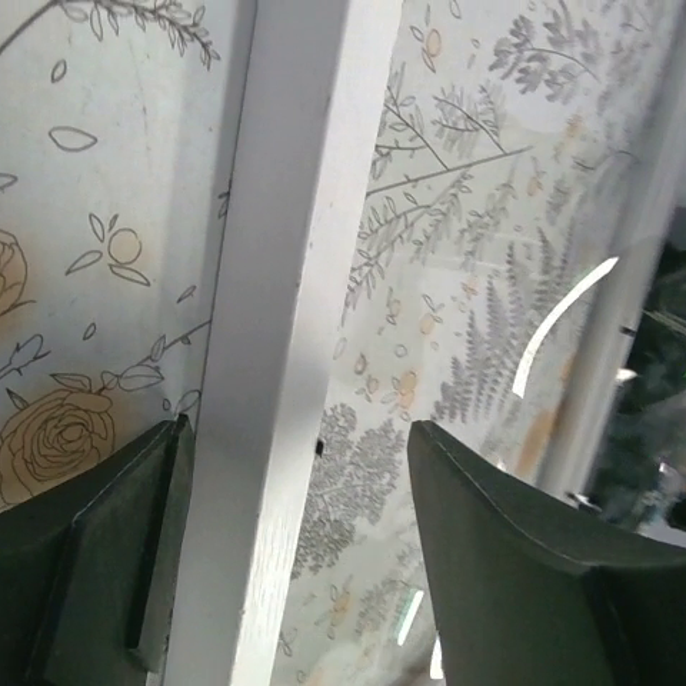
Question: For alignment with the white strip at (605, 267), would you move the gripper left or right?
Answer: Right.

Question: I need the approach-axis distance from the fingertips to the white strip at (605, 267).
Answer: 0.211m.

